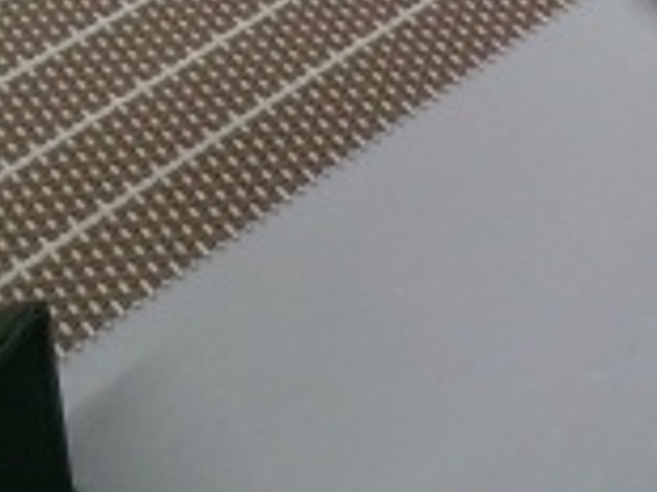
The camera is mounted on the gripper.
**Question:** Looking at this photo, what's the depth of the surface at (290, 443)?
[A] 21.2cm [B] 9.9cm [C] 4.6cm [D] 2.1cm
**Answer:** [B]

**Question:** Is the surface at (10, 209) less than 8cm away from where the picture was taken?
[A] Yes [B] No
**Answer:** [B]

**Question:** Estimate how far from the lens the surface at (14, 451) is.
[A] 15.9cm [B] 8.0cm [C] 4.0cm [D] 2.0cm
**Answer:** [B]

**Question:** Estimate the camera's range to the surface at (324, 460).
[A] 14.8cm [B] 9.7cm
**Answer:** [B]

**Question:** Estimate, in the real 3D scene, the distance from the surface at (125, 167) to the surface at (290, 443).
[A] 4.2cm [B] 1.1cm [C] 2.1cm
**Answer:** [A]

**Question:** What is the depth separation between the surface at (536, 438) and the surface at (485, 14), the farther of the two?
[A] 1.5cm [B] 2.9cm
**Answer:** [B]

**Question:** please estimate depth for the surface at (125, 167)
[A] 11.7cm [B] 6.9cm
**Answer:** [A]

